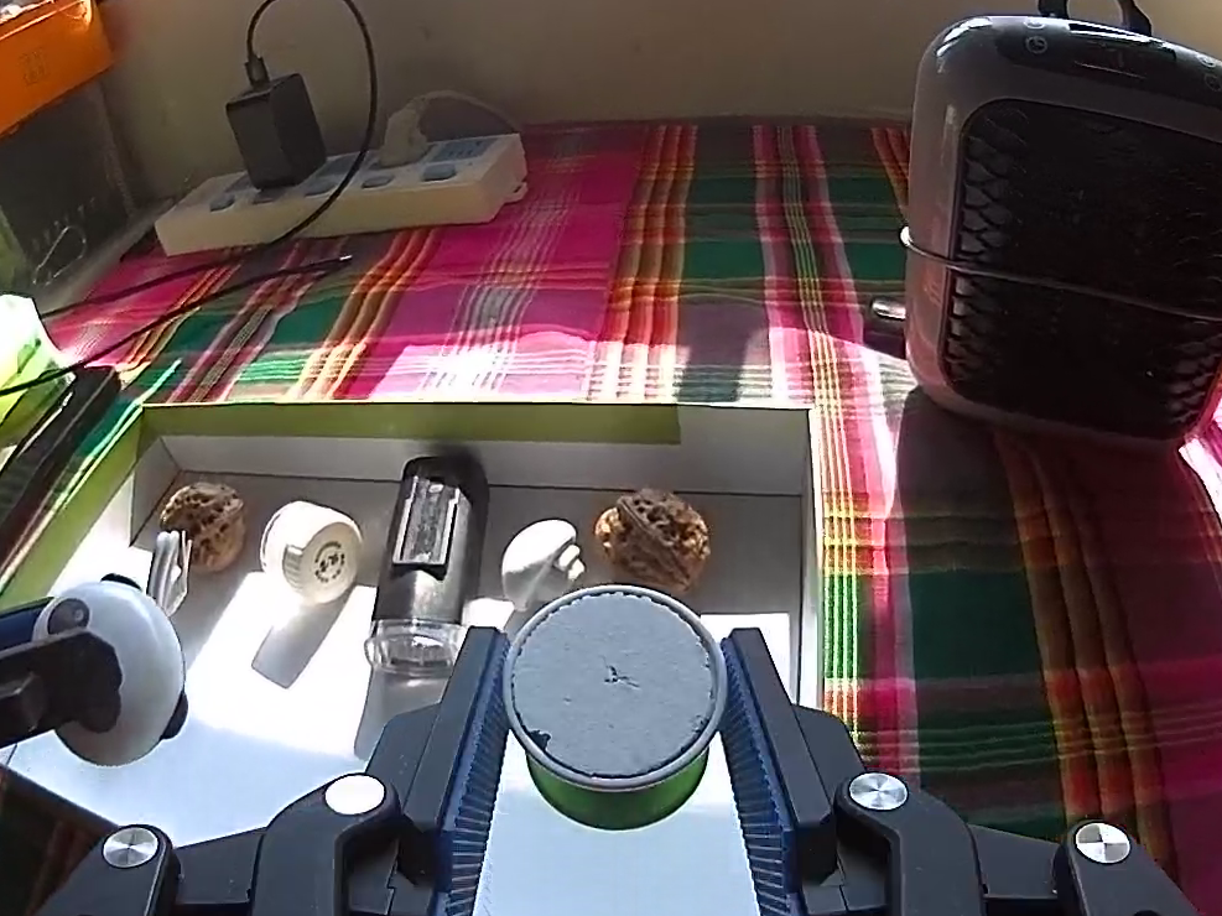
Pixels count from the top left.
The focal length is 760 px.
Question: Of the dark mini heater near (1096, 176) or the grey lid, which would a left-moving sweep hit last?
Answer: the grey lid

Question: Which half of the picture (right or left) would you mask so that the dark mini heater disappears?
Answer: right

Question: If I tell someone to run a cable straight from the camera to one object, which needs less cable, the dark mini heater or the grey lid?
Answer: the grey lid

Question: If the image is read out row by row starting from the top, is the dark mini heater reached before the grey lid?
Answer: yes

